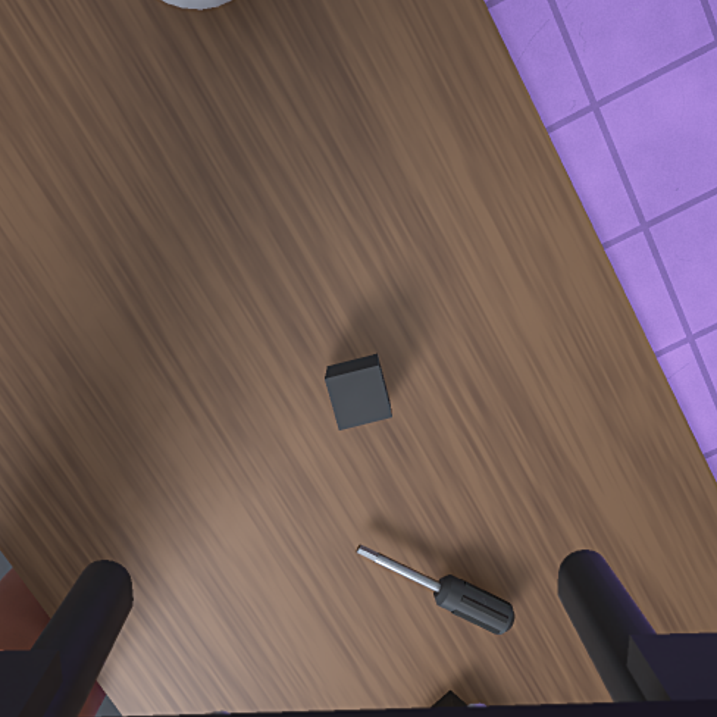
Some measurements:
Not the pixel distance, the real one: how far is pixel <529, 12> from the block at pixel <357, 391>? 177 millimeters
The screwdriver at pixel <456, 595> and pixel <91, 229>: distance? 239 millimeters
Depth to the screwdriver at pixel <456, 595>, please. 341 millimeters
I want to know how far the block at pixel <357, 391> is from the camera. 310 millimeters
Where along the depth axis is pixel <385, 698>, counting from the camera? 372 millimeters
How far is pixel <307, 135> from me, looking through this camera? 311 millimeters
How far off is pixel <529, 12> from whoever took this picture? 301 millimeters
